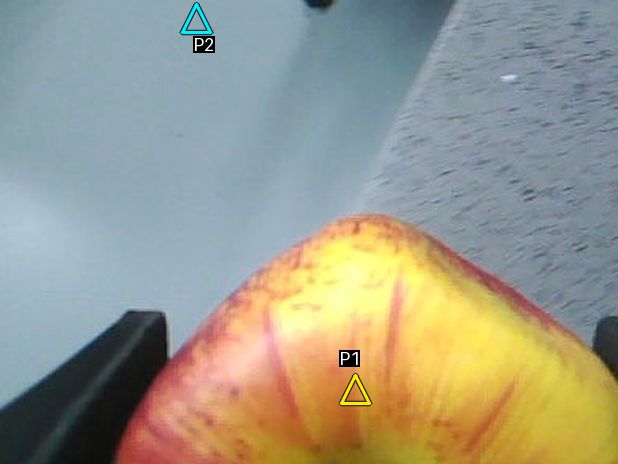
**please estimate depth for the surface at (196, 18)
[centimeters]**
138.5 centimetres

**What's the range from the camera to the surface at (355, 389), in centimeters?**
9.1 centimetres

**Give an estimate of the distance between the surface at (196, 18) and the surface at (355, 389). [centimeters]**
136.9 centimetres

